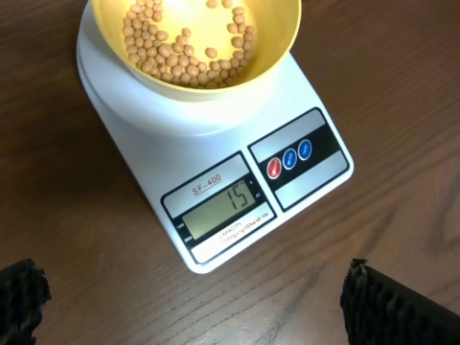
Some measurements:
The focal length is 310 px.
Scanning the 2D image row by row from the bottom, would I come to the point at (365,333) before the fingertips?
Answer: yes
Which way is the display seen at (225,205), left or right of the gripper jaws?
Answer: right
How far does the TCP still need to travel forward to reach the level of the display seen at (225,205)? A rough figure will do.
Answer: around 12 cm
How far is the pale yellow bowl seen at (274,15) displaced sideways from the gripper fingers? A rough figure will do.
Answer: 5 cm right
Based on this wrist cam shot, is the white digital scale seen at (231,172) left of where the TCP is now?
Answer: no
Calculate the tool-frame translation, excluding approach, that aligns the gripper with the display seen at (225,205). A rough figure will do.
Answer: 2 cm right; 4 cm down
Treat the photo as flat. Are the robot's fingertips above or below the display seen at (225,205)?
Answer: below
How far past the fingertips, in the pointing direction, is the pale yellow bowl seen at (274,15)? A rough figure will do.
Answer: around 15 cm
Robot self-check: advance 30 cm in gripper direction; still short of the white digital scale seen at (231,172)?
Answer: no
